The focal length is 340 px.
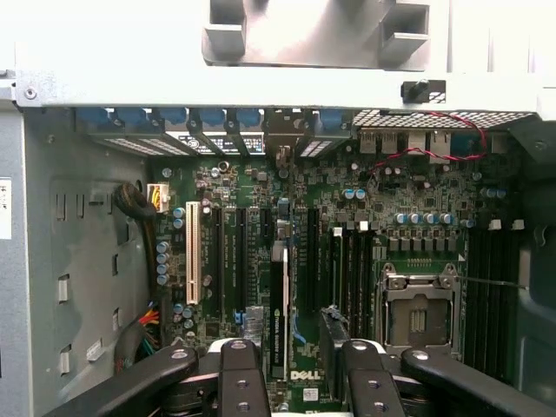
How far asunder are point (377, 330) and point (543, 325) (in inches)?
5.28

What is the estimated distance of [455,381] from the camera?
0.284 feet

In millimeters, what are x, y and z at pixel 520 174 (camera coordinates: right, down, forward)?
(215, -34, 299)

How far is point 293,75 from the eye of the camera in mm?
143

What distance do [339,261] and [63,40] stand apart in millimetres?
307

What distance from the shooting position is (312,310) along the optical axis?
11.73 inches

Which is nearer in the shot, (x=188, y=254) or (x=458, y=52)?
(x=188, y=254)

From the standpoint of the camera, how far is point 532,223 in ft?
0.944

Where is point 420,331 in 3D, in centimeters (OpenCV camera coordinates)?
(12.7, 10.6, 30.2)

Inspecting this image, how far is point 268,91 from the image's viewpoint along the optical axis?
0.144m

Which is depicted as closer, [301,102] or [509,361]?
[301,102]

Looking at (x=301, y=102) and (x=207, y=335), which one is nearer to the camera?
(x=301, y=102)

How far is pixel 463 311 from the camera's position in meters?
0.305

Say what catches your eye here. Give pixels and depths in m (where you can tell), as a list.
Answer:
- gpu (278,321)
- empty processor socket (417,313): 0.302 m
- motherboard (261,217): 0.294 m

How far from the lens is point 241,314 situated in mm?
291

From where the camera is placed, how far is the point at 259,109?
0.182 m

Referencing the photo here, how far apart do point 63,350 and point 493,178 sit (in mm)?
343

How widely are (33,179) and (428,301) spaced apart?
11.82 inches
